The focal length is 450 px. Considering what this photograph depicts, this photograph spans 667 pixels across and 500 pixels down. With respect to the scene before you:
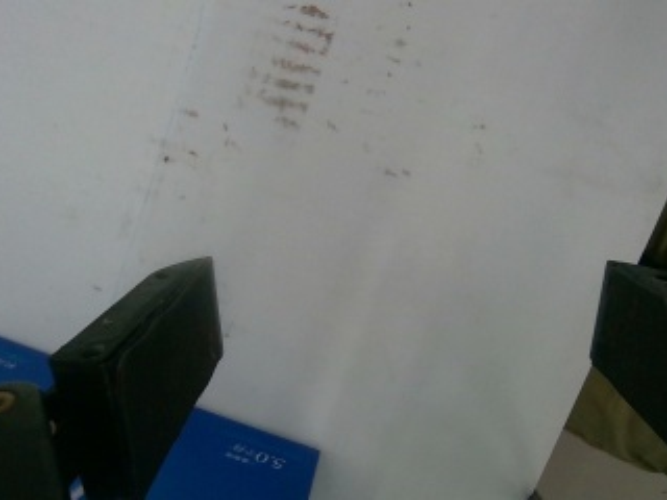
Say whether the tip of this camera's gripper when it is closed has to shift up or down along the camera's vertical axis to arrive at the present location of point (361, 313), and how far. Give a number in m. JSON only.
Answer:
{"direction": "down", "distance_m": 0.032}

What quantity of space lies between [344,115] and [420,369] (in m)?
0.163

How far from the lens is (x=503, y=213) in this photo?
268 mm

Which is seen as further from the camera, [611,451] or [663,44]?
[611,451]

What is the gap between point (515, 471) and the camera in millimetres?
284

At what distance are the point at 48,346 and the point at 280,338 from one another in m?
0.151

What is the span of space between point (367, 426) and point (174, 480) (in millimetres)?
117

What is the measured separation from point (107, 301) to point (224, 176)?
0.110 m

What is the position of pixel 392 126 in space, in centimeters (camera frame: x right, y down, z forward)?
(3.6, -7.4, 26.9)

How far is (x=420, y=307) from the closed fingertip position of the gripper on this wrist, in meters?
0.172

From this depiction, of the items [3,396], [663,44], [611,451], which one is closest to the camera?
[3,396]

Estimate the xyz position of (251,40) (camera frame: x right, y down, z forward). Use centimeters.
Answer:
(-4.8, -12.5, 27.2)

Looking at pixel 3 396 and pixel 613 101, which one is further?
pixel 613 101

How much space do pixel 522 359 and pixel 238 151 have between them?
21.8 centimetres

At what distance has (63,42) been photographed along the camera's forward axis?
0.282 metres

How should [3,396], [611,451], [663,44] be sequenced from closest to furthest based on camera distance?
[3,396] < [663,44] < [611,451]

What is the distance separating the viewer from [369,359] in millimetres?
284

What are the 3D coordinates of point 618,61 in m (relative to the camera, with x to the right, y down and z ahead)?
(0.168, -0.111, 0.255)

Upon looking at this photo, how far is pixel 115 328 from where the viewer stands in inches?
2.85

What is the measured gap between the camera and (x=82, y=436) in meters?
0.066

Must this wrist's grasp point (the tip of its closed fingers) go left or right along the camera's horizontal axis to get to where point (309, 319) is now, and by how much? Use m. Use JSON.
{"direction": "left", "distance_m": 0.031}

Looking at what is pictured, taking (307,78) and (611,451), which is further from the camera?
(611,451)

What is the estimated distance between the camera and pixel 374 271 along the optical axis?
0.279 meters

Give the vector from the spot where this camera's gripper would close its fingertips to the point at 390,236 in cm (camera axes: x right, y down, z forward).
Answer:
(1.9, -1.6, 16.3)

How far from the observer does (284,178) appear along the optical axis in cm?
27.8

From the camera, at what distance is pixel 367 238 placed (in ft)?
0.909

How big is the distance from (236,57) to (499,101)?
0.159 meters
